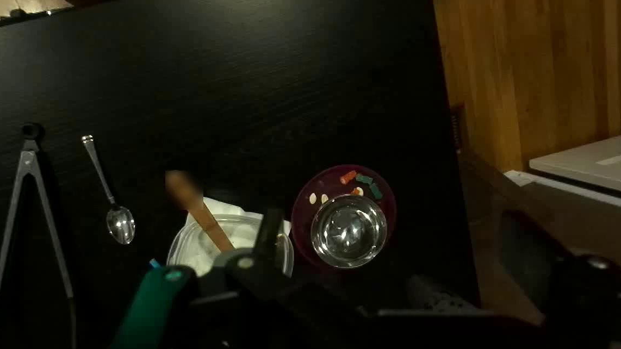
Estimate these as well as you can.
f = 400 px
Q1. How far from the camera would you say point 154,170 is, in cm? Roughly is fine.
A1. roughly 60 cm

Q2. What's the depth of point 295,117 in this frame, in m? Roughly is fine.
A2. roughly 0.64 m

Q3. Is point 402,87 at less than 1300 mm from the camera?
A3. yes

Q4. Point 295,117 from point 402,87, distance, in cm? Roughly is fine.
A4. roughly 19 cm

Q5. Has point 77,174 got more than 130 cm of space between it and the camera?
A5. no

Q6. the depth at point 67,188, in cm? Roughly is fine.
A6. roughly 57 cm

